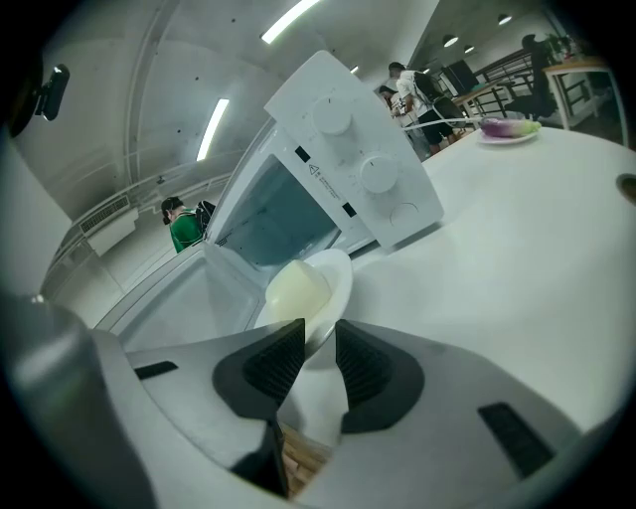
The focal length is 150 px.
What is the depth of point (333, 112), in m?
0.117
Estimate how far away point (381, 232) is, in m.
0.187
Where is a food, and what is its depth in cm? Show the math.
Location: (299, 290)
Edges: (273, 317), (318, 272)
Apparent span = sqrt((318 - 273)^2 + (317 - 272)^2) = 64 px
Actual span: about 5.8 cm
Distance = focal length * actual span / apparent span = 150 * 5.8 / 64 = 13.6 cm
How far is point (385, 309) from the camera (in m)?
0.154
